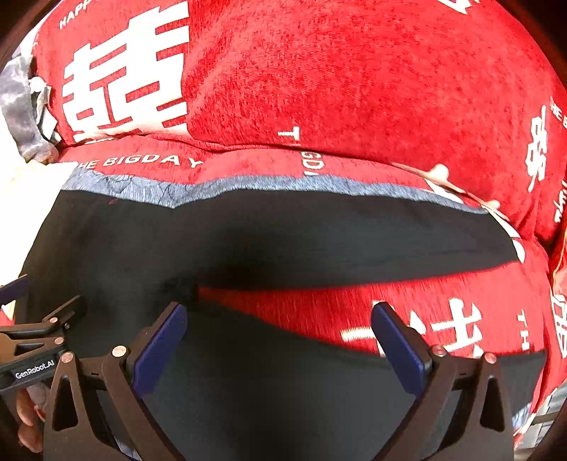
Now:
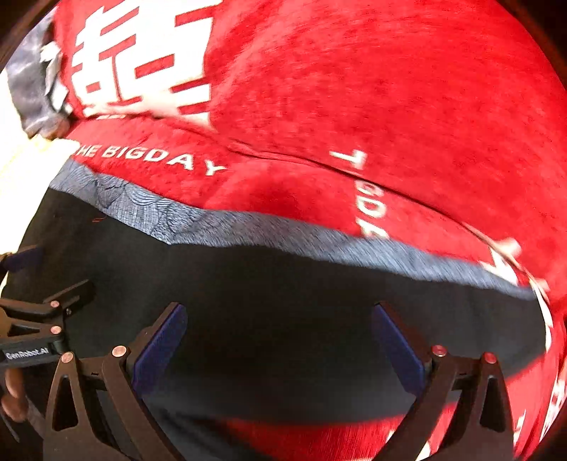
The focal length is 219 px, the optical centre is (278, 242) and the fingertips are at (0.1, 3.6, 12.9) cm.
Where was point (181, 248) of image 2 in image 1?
[183, 207]
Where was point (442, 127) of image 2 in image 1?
[348, 94]
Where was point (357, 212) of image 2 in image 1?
[303, 168]
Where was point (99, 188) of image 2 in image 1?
[111, 182]
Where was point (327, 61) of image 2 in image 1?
[267, 72]
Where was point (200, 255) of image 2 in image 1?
[198, 208]
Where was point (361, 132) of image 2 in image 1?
[295, 114]
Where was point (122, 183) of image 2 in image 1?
[128, 177]
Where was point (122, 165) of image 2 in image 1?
[124, 168]
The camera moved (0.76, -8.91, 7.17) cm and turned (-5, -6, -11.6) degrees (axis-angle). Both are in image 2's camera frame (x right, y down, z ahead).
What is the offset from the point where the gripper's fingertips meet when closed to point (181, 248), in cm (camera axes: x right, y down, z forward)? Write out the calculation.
In image 1: (183, 207)
Lens distortion: too large to triangulate
Depth by eye ≈ 17.1 cm
Right of the camera ≈ -8.1 cm
Down from the camera ≈ 0.5 cm
Offset = (right, down, depth) - fingertips = (-8.1, 0.5, 17.1) - (0.1, 3.6, 12.9) = (-8.2, -3.1, 4.2) cm
If I closed now, would that point be between the fingertips? no
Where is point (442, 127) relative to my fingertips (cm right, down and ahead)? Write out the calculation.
In image 1: (348, 94)
Lens distortion: too large to triangulate
Depth by eye ≈ 14.7 cm
Right of the camera ≈ 16.2 cm
Down from the camera ≈ -11.4 cm
Offset = (right, down, depth) - fingertips = (16.2, -11.4, 14.7) - (0.1, 3.6, 12.9) = (16.1, -15.0, 1.8) cm
If I closed now, would that point be between the fingertips? no
